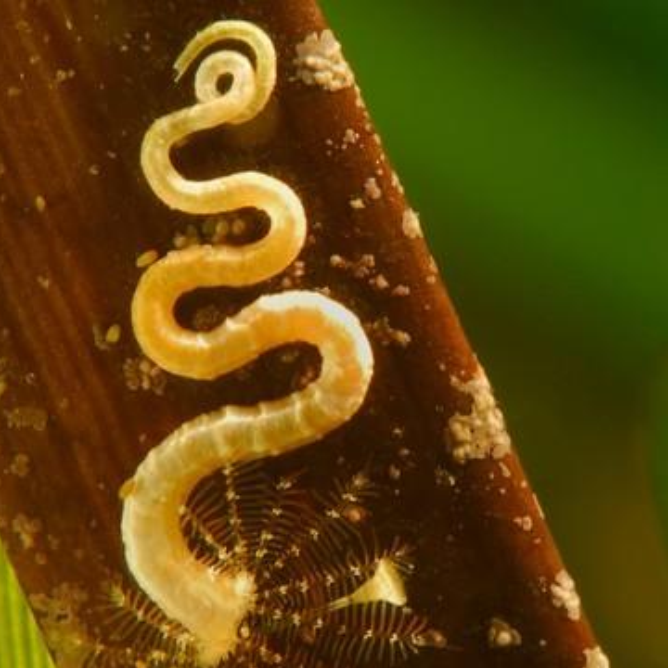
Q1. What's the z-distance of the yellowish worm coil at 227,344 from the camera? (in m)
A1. Somewhere near 0.029 metres.

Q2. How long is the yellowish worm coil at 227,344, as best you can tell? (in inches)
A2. About 0.4 inches.

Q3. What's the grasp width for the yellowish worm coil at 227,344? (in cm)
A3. Close to 0.4 centimetres.

